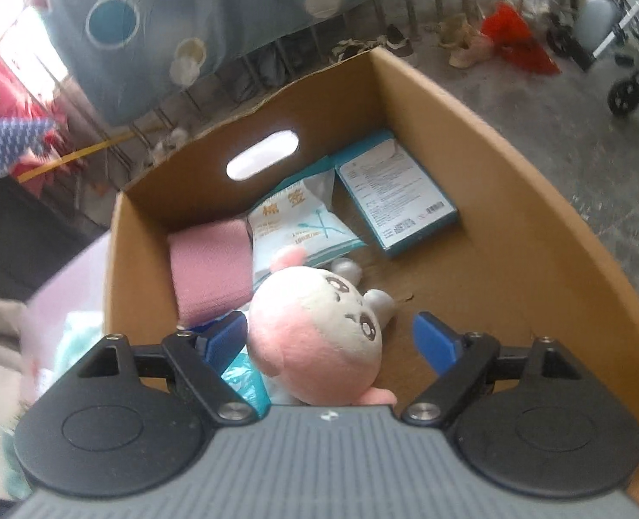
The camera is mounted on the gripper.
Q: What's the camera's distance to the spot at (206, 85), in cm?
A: Looks like 114.8 cm.
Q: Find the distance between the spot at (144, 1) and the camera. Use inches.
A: The spot at (144, 1) sits about 27.8 in away.
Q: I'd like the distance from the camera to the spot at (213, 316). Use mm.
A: About 275 mm from the camera.
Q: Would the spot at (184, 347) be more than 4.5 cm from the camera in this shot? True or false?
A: true
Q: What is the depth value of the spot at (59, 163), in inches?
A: Looks like 42.3 in.
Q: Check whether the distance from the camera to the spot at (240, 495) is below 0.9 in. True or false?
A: false
